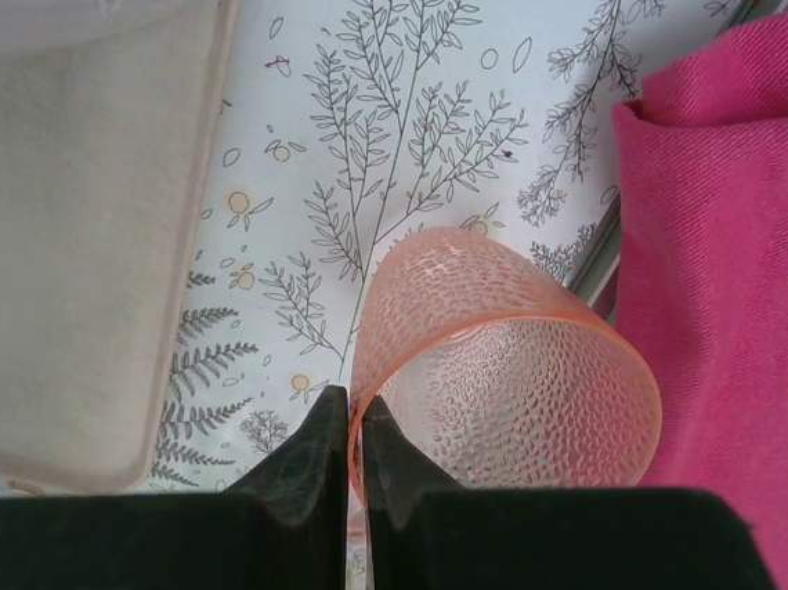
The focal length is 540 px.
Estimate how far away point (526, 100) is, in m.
0.195
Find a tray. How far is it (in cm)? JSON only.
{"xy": [61, 159], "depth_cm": 20.6}
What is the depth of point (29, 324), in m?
0.242
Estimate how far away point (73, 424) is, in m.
0.270
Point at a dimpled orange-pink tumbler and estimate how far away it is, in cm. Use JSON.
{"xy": [495, 369], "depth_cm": 18.6}
